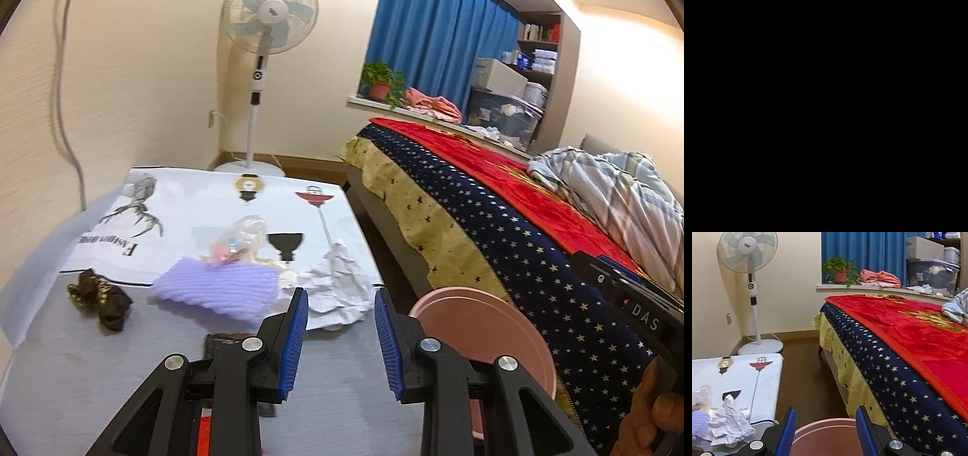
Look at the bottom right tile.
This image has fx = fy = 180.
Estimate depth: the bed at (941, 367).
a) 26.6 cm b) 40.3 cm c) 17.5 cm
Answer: a) 26.6 cm
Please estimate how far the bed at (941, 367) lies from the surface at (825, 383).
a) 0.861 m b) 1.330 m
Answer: a) 0.861 m
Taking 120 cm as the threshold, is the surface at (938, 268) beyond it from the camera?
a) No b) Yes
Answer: b) Yes
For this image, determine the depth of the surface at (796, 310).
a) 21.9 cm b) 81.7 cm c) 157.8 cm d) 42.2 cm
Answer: c) 157.8 cm
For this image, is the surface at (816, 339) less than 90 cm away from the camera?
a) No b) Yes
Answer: a) No
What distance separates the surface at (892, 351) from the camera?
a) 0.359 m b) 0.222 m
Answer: a) 0.359 m
